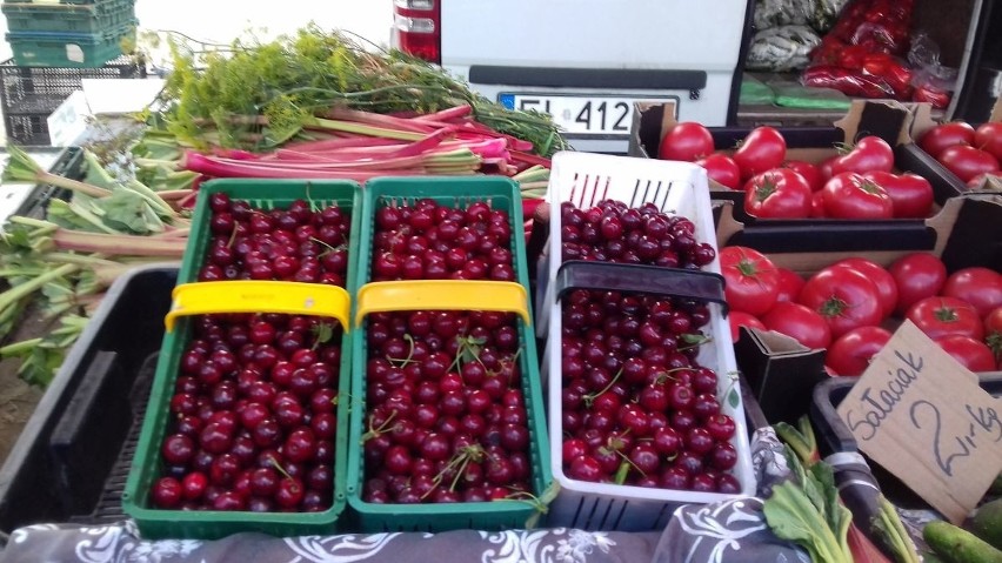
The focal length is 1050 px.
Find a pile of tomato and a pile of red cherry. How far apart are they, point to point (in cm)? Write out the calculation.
Pile of tomato: at (802, 179), depth ≈ 123.5 cm
Pile of red cherry: at (259, 374), depth ≈ 87.9 cm
Offset across the image ≈ 59.2 cm
Depth offset = 123.5 − 87.9 = 35.6 cm
Total distance = √(offset across the image² + depth offset²) = √(59.2² + 35.6²) = 69.1 cm
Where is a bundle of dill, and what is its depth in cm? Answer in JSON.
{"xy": [316, 84], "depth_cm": 134.6}
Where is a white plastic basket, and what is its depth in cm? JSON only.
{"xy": [716, 354], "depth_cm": 93.5}
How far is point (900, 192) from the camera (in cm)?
125.7
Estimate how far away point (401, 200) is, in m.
1.065
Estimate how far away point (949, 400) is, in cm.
92.2
